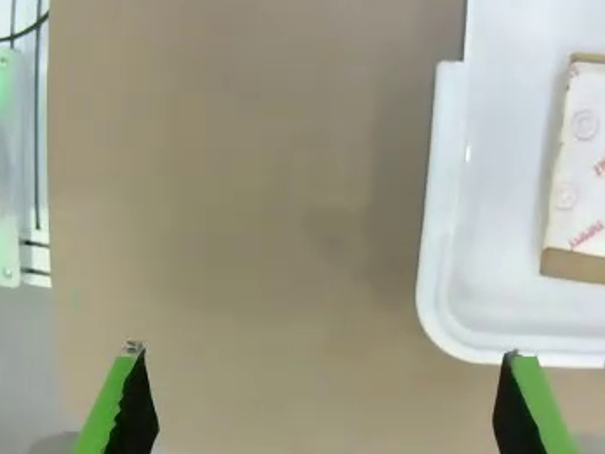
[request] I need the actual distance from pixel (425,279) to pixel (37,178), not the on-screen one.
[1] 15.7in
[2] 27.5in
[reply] [1] 15.7in
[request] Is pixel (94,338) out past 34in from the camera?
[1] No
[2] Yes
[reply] [1] No
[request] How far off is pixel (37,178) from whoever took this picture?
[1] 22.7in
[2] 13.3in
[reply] [1] 22.7in
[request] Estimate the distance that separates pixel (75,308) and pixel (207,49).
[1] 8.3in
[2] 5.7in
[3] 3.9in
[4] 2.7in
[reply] [1] 8.3in
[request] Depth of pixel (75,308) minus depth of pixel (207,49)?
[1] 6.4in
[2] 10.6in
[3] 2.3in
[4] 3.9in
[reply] [3] 2.3in
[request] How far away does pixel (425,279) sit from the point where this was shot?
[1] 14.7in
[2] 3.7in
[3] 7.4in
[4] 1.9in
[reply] [1] 14.7in
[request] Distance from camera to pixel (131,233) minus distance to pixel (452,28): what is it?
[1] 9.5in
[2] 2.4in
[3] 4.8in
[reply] [2] 2.4in
